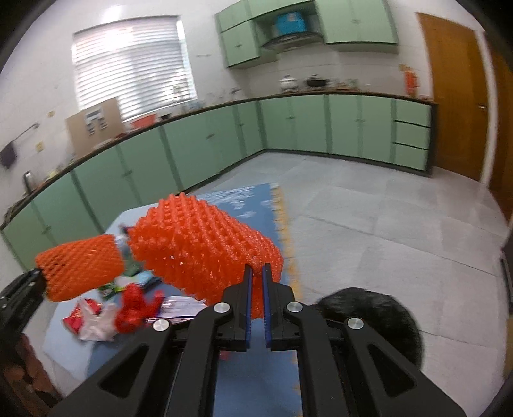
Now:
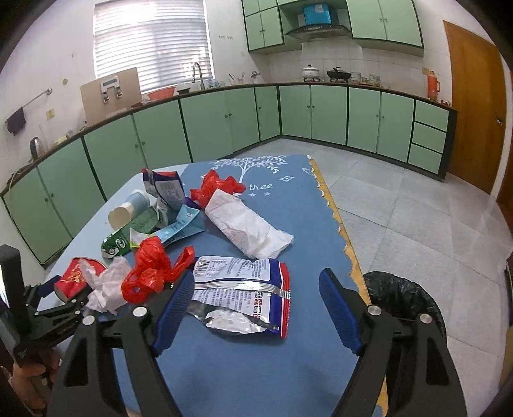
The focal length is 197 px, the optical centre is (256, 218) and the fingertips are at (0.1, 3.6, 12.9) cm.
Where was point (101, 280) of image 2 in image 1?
[98, 317]
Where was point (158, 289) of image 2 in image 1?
[139, 324]
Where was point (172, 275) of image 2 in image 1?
[149, 312]
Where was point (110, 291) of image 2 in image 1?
[106, 325]
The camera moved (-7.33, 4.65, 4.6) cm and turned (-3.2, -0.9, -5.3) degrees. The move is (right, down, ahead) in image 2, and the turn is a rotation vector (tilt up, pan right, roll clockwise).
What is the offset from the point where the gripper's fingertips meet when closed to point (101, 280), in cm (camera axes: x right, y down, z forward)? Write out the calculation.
Same point in image 1: (98, 317)
Lens distortion: too large to triangulate
Estimated depth ≈ 17.0 cm
Right of the camera ≈ -18.4 cm
Down from the camera ≈ 7.3 cm
Offset = (right, down, depth) - fingertips = (-18.4, 7.3, 17.0) - (0.1, 3.6, 12.9) = (-18.5, 3.7, 4.1) cm
If I closed now, would that point be between the fingertips? no
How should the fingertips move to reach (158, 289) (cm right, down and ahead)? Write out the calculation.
Same point in image 1: (139, 324)
Lens distortion: too large to triangulate
Estimated depth ≈ 16.6 cm
Right of the camera ≈ -9.6 cm
Down from the camera ≈ 6.9 cm
Offset = (right, down, depth) - fingertips = (-9.6, 6.9, 16.6) - (0.1, 3.6, 12.9) = (-9.7, 3.3, 3.7) cm
If I closed now, would that point be between the fingertips? no
